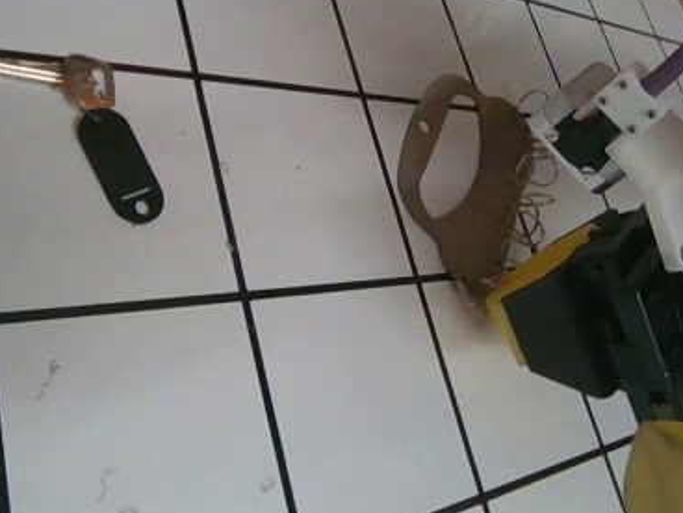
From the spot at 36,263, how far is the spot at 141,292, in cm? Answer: 3.9 centimeters
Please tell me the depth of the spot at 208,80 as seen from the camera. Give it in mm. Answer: 318 millimeters
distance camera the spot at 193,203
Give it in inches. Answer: 11.5 inches
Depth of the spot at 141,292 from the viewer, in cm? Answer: 26.5 centimeters
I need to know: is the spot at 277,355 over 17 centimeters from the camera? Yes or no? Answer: yes
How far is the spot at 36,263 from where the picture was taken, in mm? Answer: 244 millimeters
